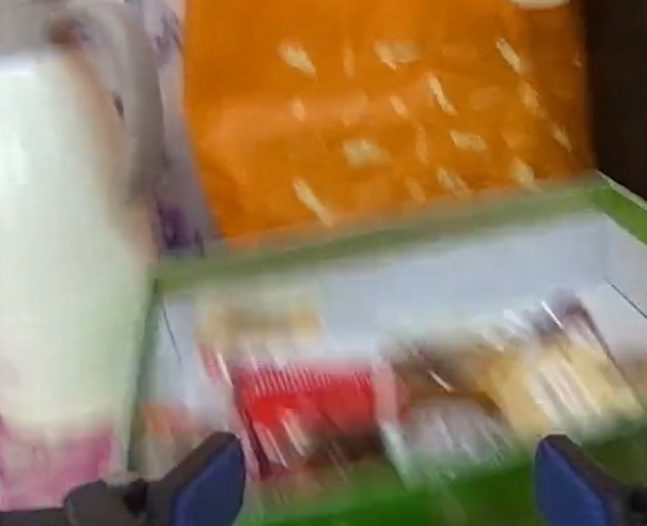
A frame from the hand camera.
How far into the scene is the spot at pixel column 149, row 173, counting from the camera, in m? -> 0.362 metres
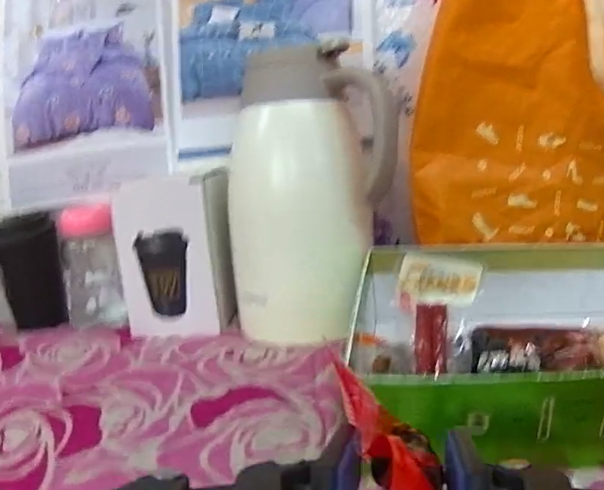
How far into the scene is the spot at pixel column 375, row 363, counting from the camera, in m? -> 0.350 metres
